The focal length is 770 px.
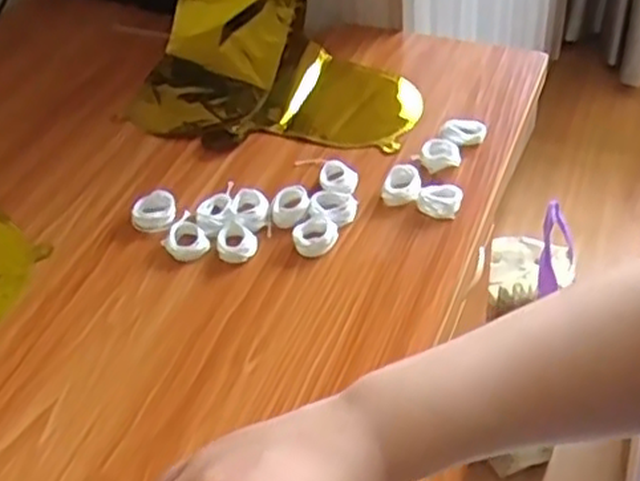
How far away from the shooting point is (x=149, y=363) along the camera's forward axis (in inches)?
18.69

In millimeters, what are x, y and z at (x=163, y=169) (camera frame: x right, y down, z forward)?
(-121, -55, 604)

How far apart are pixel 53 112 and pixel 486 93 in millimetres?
371

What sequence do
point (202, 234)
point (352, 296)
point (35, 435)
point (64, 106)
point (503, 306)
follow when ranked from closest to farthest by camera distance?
point (35, 435), point (352, 296), point (202, 234), point (64, 106), point (503, 306)

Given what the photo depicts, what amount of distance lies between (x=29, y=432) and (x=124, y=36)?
0.433m

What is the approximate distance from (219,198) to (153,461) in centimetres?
20.9

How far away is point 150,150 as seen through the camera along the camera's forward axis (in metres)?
0.624

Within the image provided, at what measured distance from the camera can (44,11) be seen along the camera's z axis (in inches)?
32.35

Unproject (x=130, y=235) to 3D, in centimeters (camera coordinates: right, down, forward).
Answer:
(-13.4, -0.3, 55.5)

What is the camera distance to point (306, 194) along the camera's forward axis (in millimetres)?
551

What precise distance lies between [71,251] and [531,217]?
115.2 cm

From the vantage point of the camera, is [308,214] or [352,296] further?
[308,214]

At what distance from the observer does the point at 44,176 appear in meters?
0.610

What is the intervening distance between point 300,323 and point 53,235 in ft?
0.667

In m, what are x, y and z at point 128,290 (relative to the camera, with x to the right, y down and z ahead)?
(-0.127, 0.033, 0.518)

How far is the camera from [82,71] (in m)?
0.716

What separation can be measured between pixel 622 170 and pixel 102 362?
4.171ft

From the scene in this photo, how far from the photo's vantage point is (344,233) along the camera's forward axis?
0.538 metres

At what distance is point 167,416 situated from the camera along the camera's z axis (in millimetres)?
445

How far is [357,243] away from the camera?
0.526 meters

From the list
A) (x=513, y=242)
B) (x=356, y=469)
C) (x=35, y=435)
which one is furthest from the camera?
(x=513, y=242)

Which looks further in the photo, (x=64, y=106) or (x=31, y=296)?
(x=64, y=106)

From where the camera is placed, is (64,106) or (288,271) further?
(64,106)
